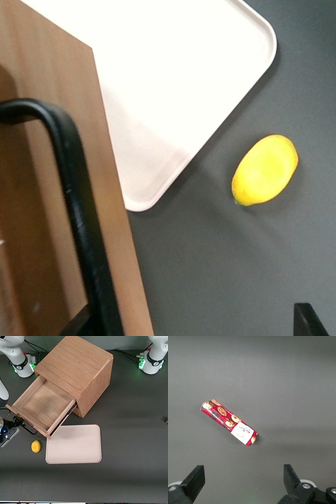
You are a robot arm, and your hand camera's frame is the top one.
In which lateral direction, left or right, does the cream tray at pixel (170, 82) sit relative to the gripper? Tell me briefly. Left, that's it.
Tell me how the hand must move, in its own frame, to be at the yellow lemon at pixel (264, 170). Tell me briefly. Approximately 2.3 inches right, 2.3 inches up and 7.4 inches forward.
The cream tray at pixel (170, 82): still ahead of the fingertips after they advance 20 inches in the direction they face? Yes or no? No
